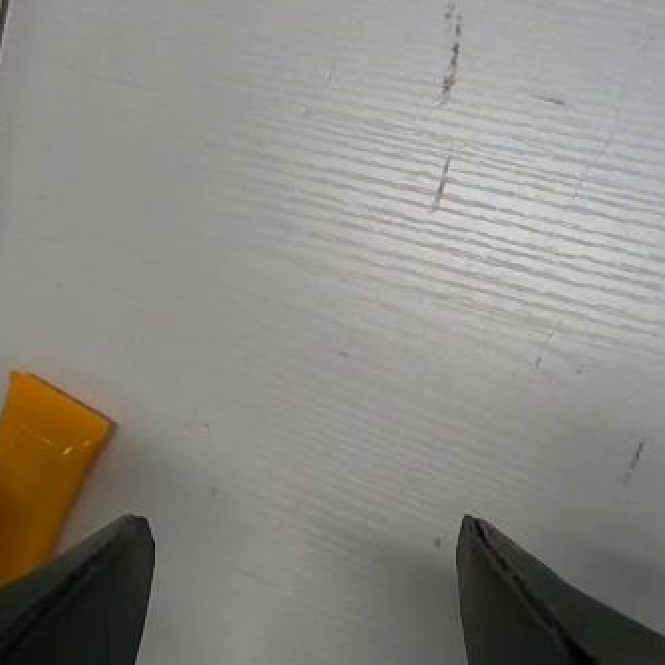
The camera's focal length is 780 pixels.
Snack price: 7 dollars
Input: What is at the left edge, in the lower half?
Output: It is part of an orange object that looks like a wrapper or packet with a flat end.
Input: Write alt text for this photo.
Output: A gripper's two dark fingers over a scuffed, pale wood-grained surface, with an orange packet-like item partly in view at the left.
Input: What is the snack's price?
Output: 7 dollars
Input: Could you work out how far sideways the hand needs to shift to line up with the point near <28, 486> in inches? Leave out the unit. Count left as positive.
Output: 4.2
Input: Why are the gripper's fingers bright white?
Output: They aren't; they're dark, nearly black.
Input: From the fingertips, how far forward (along the gripper axis) is the point near <28, 486> in inches? Leave out the unit.
Output: 3.5
